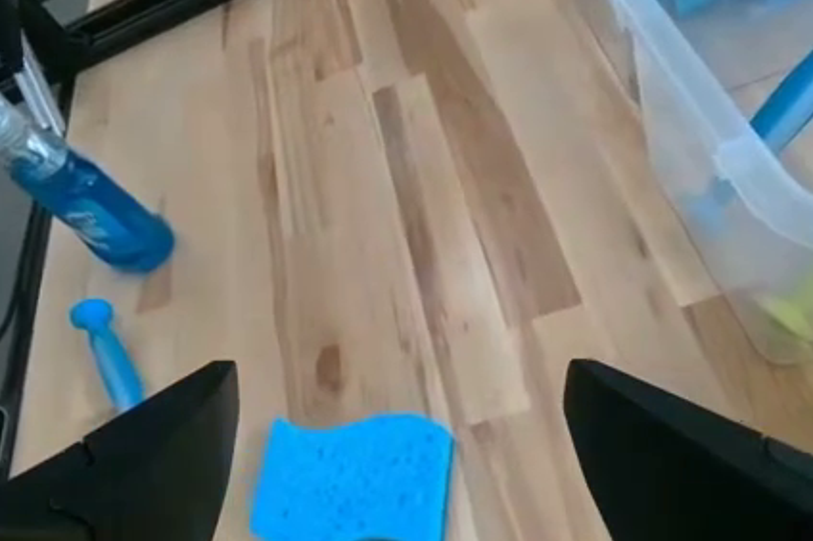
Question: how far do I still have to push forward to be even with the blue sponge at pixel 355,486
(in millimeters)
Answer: 168 mm.

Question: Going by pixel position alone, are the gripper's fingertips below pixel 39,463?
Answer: No.

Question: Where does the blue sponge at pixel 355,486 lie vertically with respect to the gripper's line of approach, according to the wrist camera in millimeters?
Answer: 160 mm down.

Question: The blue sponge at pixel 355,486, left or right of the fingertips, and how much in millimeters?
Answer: 10 mm to the left.

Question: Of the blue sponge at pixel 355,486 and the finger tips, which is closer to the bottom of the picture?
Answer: The blue sponge at pixel 355,486.

